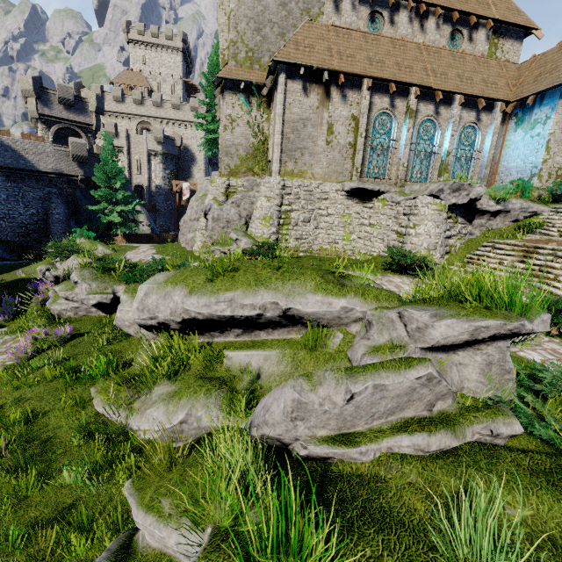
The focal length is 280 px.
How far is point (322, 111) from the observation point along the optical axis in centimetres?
1611

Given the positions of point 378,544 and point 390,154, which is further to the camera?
point 390,154

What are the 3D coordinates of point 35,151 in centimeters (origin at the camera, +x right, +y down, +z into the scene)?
(-2286, -1206, 2617)

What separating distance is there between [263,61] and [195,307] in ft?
59.1

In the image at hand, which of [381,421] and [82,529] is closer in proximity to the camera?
[381,421]

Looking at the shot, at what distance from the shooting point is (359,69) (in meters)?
15.6

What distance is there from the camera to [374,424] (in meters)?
3.81

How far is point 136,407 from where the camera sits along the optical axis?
6.65 m

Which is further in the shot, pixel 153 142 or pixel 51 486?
pixel 153 142

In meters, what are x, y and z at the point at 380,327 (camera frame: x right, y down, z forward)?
(1.88, 0.87, 5.30)

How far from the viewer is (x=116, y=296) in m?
11.4

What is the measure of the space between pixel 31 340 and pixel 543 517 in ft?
43.7

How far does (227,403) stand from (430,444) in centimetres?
347

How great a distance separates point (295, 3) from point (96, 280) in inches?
776

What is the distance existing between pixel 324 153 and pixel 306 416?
16164 millimetres

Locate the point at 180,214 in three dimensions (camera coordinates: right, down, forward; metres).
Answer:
(-18.62, -12.28, 52.03)

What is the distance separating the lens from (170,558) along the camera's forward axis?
125 inches

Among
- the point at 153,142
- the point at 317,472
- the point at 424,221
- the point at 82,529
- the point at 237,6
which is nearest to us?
the point at 317,472

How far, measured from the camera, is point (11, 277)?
62.2 ft

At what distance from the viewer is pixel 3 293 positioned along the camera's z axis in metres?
15.8

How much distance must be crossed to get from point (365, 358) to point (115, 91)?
58419mm

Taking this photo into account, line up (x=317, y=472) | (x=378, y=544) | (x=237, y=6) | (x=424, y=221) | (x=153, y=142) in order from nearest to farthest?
(x=378, y=544), (x=317, y=472), (x=424, y=221), (x=237, y=6), (x=153, y=142)

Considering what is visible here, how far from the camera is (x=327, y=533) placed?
2.61m
